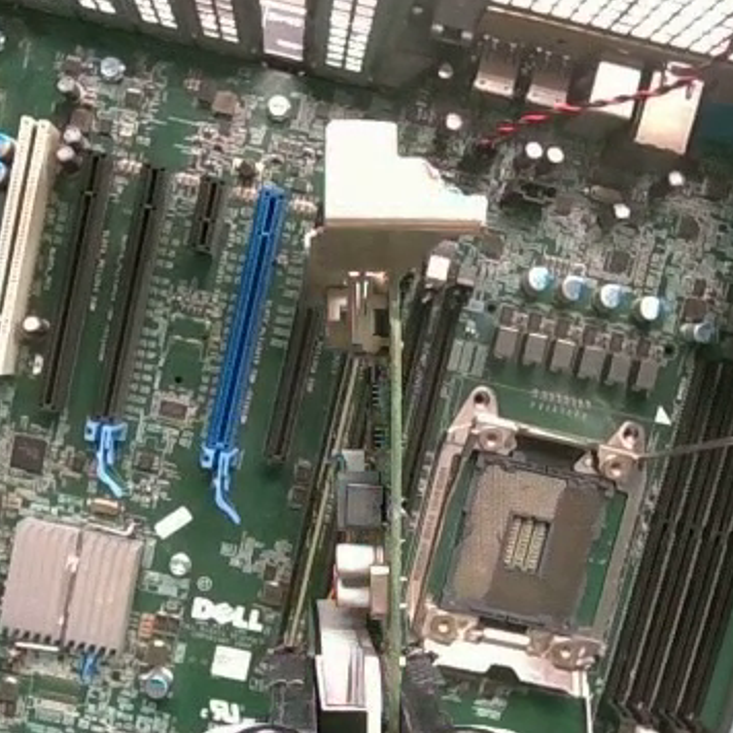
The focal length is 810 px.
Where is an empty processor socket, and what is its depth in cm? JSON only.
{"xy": [524, 538], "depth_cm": 29.5}
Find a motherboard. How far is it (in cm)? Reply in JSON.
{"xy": [143, 616], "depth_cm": 29.7}
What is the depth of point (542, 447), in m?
0.291
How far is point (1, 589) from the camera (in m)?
0.294
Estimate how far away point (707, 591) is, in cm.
29.9
